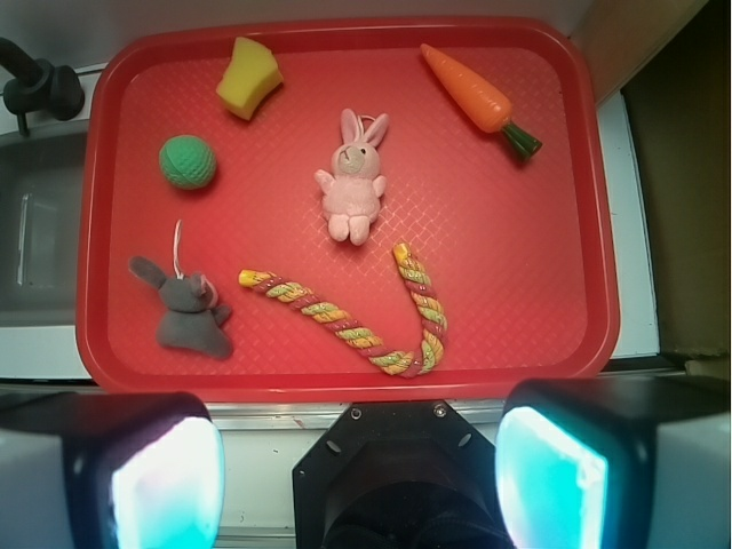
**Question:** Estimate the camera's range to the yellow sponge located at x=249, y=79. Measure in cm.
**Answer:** Approx. 29.3cm

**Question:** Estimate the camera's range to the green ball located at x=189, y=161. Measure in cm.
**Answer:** Approx. 27.9cm

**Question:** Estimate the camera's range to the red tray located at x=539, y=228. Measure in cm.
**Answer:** Approx. 29.6cm

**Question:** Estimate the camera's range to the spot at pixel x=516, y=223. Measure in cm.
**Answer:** Approx. 29.6cm

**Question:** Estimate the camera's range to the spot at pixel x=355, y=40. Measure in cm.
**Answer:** Approx. 31.0cm

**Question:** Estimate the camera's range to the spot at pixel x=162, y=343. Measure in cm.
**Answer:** Approx. 28.1cm

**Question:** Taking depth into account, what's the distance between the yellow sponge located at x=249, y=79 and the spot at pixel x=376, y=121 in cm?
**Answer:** Approx. 10.6cm

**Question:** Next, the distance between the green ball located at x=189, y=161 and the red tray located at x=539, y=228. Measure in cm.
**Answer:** Approx. 27.6cm

